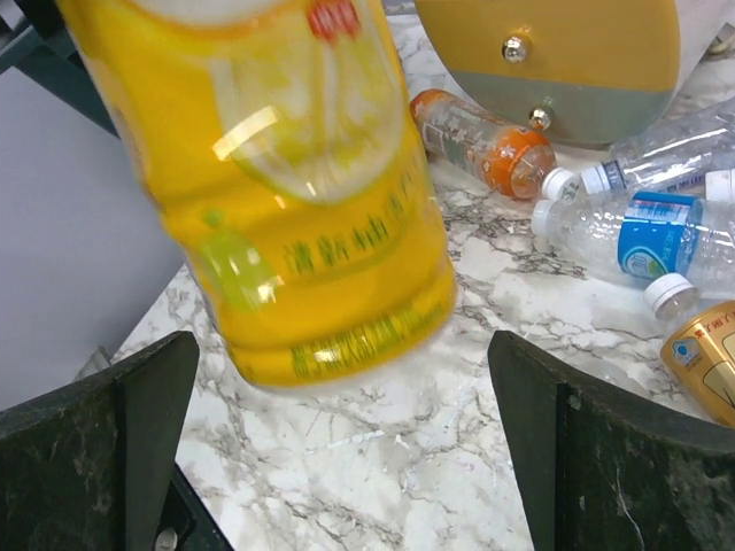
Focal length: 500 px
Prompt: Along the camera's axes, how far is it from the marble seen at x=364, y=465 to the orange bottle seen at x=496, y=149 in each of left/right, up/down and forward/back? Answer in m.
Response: Right: 0.121 m, up: 0.283 m, forward: 0.016 m.

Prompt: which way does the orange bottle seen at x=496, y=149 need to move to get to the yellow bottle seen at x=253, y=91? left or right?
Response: Left.

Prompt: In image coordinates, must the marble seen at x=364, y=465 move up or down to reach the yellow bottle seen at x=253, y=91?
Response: Up.

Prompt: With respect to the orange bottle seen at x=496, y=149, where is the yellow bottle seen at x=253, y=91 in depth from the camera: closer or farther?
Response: Closer.

